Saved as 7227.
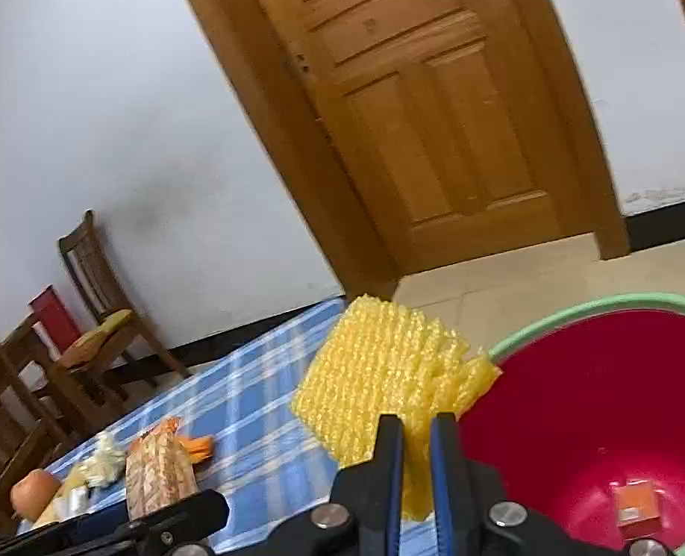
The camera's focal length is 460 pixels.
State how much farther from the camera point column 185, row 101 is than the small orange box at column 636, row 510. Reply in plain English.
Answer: I'd say 1.13m.
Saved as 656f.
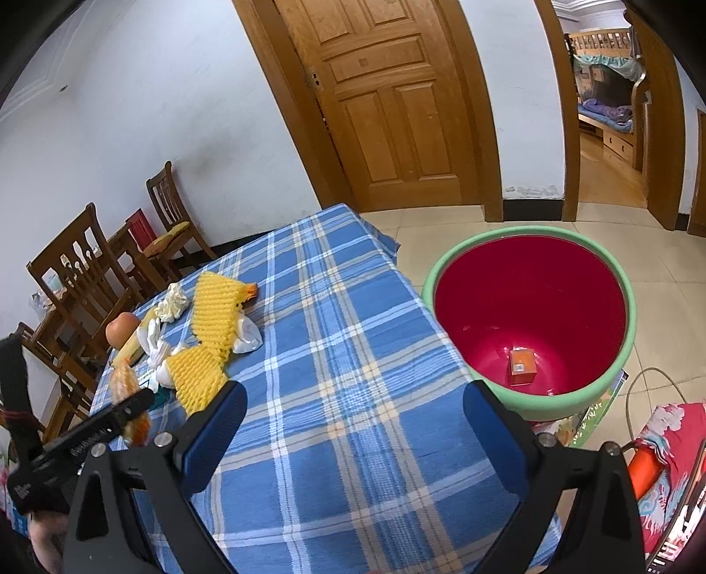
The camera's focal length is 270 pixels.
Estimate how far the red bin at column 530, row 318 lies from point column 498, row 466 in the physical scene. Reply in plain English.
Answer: 0.38m or so.
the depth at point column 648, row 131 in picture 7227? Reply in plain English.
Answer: That's 1.02m.
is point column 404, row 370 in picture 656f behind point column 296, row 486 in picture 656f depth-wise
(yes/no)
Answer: Yes
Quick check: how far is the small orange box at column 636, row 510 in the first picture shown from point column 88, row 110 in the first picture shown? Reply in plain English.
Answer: ~2.07m
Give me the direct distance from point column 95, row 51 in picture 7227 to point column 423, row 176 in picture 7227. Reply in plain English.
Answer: I'd say 1.39m.
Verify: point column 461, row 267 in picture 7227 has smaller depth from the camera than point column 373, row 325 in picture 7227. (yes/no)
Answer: No
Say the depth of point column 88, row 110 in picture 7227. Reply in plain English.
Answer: Roughly 1.60m from the viewpoint.
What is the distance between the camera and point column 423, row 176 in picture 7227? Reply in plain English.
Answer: The camera is 1.59m from point column 423, row 176 in picture 7227.
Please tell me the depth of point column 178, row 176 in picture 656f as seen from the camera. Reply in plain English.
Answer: 1.47m or so.
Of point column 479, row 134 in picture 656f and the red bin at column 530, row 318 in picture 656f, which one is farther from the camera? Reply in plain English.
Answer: Point column 479, row 134 in picture 656f is the farther one.
